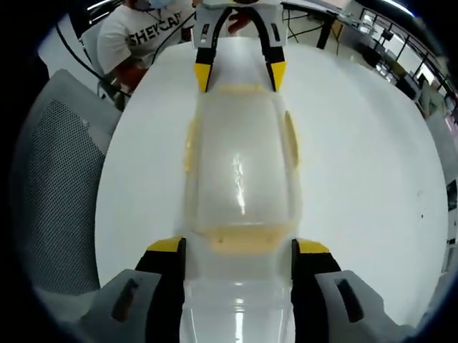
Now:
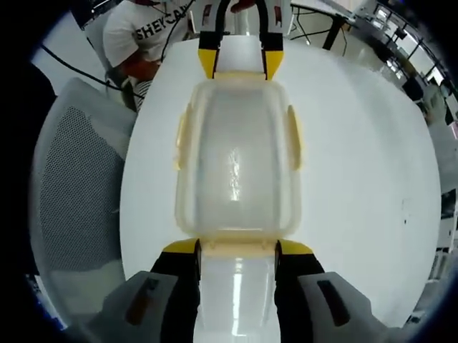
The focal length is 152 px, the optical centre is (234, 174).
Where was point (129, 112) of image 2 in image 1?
[115, 110]
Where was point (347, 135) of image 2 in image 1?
[355, 127]
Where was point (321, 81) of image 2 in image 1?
[320, 76]
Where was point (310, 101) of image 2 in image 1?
[312, 93]
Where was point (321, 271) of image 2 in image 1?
on the gripper
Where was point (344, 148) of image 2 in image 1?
[355, 140]
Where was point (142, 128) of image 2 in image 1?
[125, 125]
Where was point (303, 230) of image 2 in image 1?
[324, 239]
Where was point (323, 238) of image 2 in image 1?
[346, 246]
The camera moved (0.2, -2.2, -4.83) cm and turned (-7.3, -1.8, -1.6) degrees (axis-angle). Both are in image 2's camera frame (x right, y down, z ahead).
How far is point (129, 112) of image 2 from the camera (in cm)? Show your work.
In image 1: (115, 110)
Lens distortion: too large to triangulate
Depth ~ 22.7 cm
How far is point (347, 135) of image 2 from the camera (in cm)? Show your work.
In image 1: (355, 127)
Lens distortion: too large to triangulate
Depth ~ 20.9 cm
